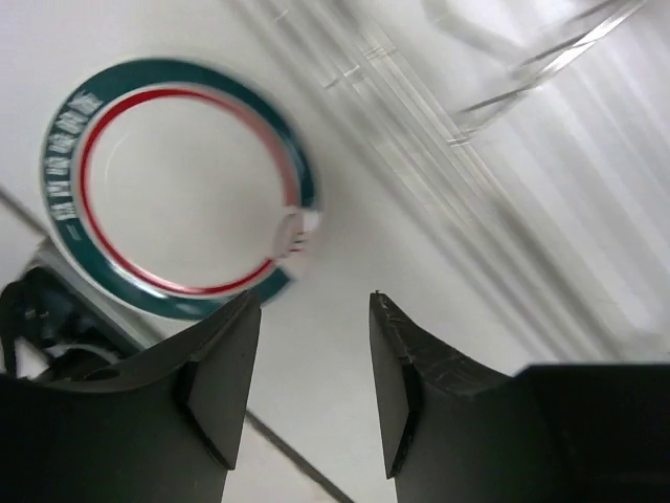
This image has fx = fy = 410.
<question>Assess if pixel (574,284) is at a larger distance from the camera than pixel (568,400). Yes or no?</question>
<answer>yes</answer>
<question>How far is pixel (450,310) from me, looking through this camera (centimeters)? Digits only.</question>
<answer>28.3</answer>
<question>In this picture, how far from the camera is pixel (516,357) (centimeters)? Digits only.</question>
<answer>28.8</answer>
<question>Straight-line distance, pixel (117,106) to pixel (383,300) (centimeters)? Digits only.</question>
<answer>22.9</answer>
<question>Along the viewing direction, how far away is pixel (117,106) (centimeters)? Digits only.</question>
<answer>26.3</answer>
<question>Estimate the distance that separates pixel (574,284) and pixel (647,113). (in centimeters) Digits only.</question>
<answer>10.3</answer>
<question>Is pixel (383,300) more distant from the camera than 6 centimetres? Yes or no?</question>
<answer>yes</answer>
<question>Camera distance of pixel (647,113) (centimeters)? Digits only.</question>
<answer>21.0</answer>
